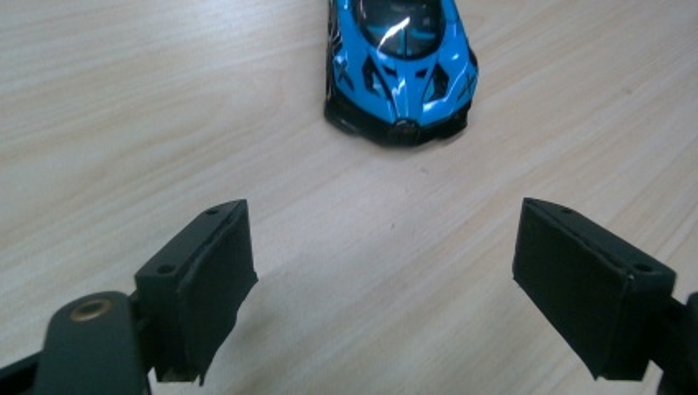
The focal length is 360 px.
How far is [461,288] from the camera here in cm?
13.8

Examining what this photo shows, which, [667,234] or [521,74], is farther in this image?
[521,74]

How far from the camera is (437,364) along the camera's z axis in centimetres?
12.4

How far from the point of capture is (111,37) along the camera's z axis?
0.167 m

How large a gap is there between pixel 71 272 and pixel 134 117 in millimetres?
66

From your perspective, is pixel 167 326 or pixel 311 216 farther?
pixel 311 216

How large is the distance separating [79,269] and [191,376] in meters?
0.082

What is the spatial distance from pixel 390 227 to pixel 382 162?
0.031 meters

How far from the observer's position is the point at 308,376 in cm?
11.6

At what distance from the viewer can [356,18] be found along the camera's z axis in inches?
6.36

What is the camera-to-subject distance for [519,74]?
0.658 feet

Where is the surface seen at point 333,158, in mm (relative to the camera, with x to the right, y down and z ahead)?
(-7, -17, 156)

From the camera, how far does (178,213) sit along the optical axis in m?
0.134

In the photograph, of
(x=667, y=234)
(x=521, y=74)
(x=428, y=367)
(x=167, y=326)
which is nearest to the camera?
(x=167, y=326)

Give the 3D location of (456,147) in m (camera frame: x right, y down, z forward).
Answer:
(0.051, -0.024, 0.169)

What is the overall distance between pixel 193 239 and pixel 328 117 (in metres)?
0.104

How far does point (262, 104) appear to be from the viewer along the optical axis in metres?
0.163

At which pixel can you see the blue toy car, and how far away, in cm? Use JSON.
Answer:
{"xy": [400, 66], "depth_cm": 15.6}
